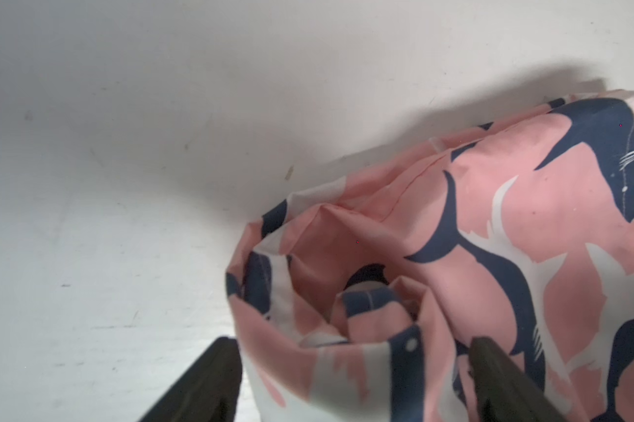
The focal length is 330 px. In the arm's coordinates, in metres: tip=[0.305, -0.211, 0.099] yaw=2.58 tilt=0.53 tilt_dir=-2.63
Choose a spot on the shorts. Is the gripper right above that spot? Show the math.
Shorts: at (528, 234)
Going straight down, the gripper lands at: (315, 264)
Gap right in the picture ~ 0.120 m
Gap up in the picture ~ 0.013 m
Picture right, in the arm's axes = (cos(yaw), sin(yaw)) = (cos(2.58), sin(2.58)) = (-0.846, 0.533)
Picture up, in the arm's axes = (-sin(yaw), cos(yaw)) = (-0.533, -0.846)
Move = gap right * picture right + gap up * picture up = 0.120 * (-0.846, 0.533) + 0.013 * (-0.533, -0.846) = (-0.108, 0.053) m
Goal = tip + move = (0.305, -0.211) + (-0.108, 0.053) = (0.197, -0.158) m
Length of the move = sqrt((-0.108)**2 + 0.053**2) = 0.120 m
Lined up (within 0.02 m)? 0.120 >= 0.02, so no
